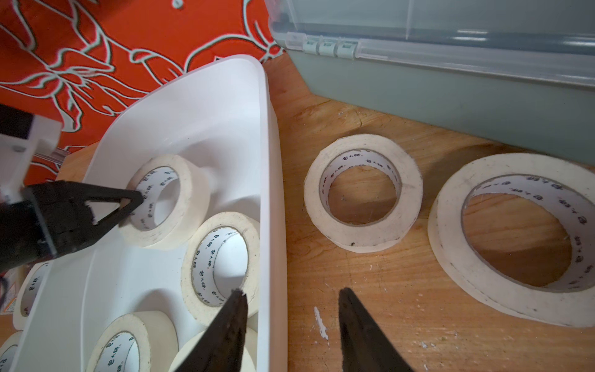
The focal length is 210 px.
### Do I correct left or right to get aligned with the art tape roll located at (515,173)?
Right.

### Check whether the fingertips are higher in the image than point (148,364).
Yes.

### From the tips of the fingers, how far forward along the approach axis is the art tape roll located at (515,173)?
95mm.

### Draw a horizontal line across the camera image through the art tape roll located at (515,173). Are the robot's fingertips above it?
No.

